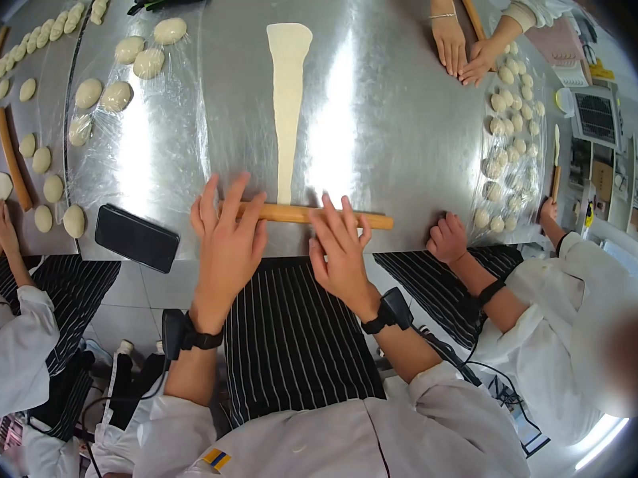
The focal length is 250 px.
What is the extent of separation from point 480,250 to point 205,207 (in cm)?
81.4

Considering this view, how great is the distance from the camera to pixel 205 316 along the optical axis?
0.301 metres

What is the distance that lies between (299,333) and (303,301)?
120 millimetres

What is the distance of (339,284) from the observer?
38.3 cm

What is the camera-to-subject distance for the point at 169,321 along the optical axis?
26.3cm

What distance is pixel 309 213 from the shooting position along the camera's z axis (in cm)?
37.3

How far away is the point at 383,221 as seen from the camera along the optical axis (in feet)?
1.391

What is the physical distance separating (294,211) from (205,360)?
0.273 m

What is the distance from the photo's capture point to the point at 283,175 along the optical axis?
0.376 meters

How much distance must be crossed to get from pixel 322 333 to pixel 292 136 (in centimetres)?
45.9

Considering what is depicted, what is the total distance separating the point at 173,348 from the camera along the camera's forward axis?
26.0 centimetres

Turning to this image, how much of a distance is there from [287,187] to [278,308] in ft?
1.280

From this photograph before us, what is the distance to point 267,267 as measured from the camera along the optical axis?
818mm

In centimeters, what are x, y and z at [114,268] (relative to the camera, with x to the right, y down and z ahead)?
(-81.3, 11.8, 71.7)

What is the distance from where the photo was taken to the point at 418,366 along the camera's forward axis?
0.377 m

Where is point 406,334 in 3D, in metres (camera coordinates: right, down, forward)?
(0.158, 0.168, 0.392)

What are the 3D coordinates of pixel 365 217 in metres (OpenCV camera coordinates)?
(0.078, -0.037, 0.407)

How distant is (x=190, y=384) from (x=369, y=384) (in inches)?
14.73
